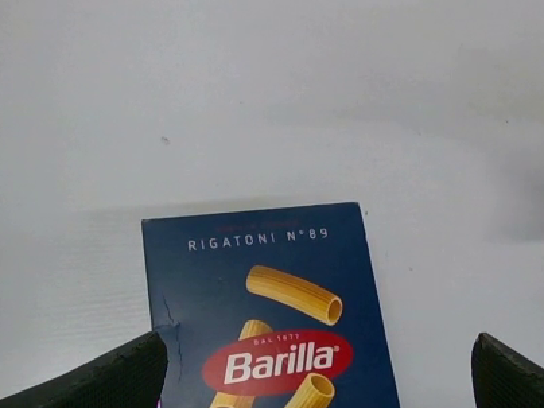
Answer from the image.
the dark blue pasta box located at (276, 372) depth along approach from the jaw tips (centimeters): 7.0
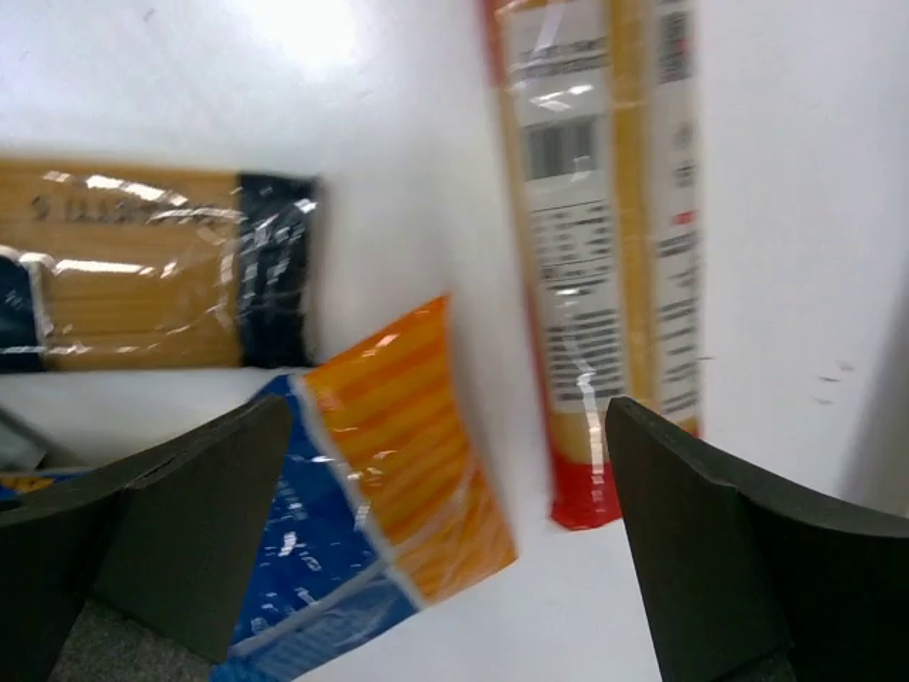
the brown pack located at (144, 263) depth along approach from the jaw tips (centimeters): 6.0
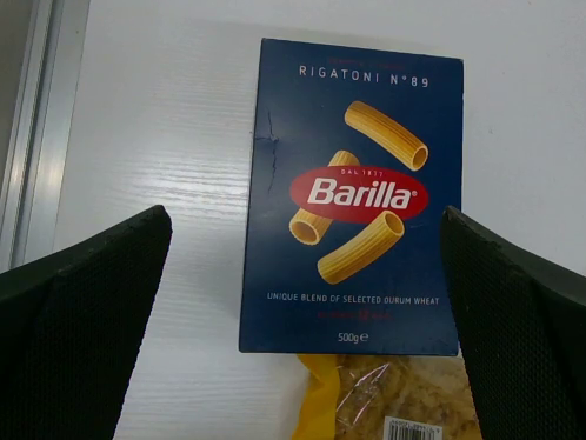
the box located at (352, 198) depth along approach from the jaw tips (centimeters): 8.2
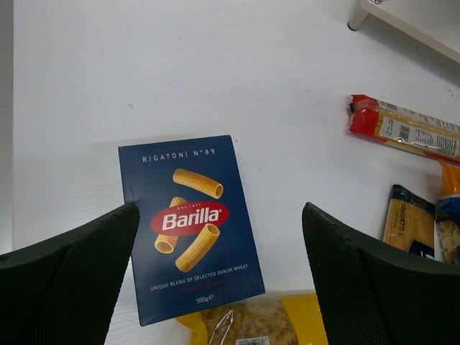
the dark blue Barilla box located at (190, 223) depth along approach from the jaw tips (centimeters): 7.5
